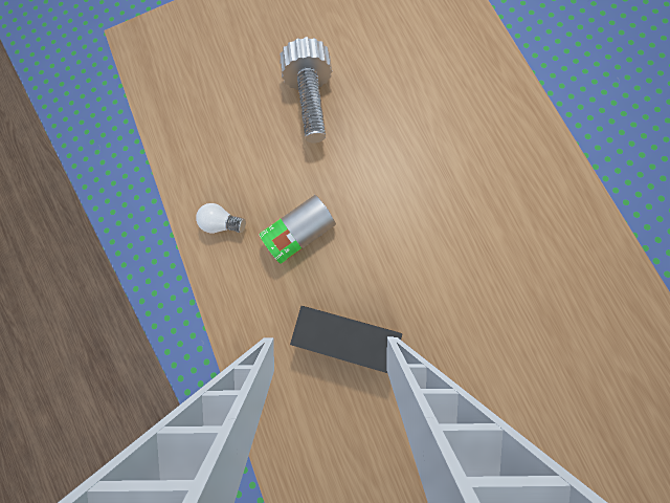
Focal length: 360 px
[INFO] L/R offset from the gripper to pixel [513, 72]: 0.179 m to the right
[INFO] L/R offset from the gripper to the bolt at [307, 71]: 0.021 m to the left
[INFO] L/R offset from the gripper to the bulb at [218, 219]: 0.100 m to the left
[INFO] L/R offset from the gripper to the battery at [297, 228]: 0.027 m to the left
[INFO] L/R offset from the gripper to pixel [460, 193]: 0.120 m to the right
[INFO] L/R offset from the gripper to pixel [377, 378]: 0.040 m to the right
